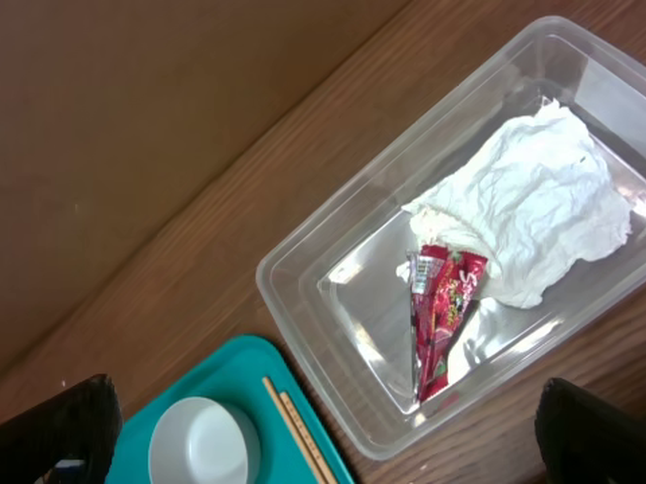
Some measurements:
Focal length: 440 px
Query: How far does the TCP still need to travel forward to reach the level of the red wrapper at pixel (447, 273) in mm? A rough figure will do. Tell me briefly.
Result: Approximately 249 mm.
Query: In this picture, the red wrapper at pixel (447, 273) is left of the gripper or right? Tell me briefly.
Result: Confirmed: right.
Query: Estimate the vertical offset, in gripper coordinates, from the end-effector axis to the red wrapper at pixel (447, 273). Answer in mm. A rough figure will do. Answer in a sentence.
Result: The gripper should go 105 mm down.
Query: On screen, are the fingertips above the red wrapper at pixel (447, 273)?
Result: No.
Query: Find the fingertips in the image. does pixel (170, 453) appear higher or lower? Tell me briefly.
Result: In the image, pixel (170, 453) appears lower than the fingertips.
